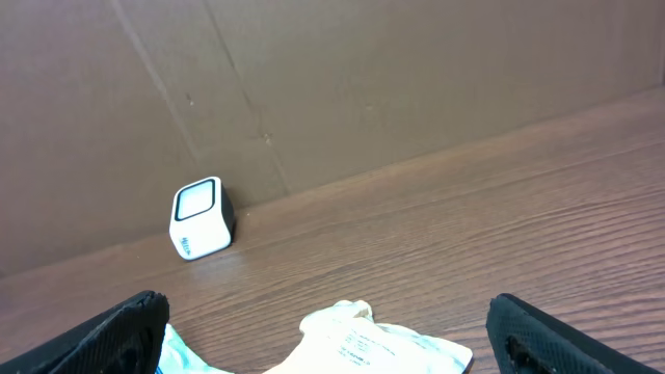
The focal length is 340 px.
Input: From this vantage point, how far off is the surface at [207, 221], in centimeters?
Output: 52.8 cm
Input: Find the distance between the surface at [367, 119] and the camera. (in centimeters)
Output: 59.5 cm
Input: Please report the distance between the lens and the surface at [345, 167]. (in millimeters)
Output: 637 mm
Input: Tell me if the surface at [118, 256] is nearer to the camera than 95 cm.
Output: Yes
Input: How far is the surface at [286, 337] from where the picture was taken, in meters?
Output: 0.340 m
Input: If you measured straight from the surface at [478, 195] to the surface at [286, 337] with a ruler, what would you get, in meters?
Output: 0.299 m
